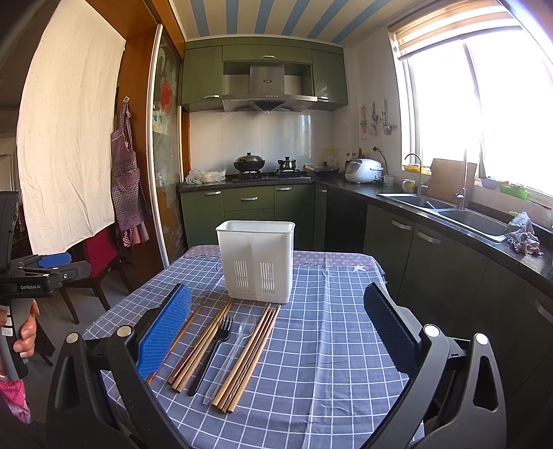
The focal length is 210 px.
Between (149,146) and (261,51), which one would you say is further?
(261,51)

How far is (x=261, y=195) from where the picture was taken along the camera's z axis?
1950 mm

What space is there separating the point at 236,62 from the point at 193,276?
2.152 meters

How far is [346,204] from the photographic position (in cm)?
142.7

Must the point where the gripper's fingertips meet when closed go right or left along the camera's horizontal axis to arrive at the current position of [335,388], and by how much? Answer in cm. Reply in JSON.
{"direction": "right", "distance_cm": 8.2}

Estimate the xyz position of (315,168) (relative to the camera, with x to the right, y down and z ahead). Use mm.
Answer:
(412, -606, 2079)

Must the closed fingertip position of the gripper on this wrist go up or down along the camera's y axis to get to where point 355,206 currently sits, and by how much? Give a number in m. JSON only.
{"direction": "up", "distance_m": 0.177}

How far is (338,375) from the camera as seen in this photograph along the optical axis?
9.51 inches

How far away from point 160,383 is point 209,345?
11.1cm

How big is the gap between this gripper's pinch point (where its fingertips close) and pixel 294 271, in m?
0.422

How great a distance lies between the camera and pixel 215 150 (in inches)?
88.42

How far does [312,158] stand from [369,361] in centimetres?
245.8

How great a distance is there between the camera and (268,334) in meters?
0.333

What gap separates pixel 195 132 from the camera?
2145 mm

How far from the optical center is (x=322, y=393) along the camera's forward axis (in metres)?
0.215

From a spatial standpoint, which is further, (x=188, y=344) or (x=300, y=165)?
(x=300, y=165)

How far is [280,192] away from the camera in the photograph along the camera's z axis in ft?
6.466

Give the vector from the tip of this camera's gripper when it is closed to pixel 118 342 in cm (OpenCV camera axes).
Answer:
(-6.1, 0.8, -7.3)

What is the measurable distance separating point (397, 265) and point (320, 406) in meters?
0.902

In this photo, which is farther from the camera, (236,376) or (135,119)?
(135,119)

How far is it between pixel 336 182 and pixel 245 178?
89.3 centimetres

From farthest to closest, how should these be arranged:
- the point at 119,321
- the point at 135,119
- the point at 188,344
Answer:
the point at 135,119 → the point at 119,321 → the point at 188,344

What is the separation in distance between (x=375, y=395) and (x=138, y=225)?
1.582 m

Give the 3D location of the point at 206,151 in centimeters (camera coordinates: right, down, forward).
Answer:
(-77.1, -87.5, 222.8)

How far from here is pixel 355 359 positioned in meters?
0.267

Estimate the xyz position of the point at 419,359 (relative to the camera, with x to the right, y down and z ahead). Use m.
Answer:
(0.053, 0.049, 0.054)

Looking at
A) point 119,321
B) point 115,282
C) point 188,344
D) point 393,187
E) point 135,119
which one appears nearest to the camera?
point 188,344
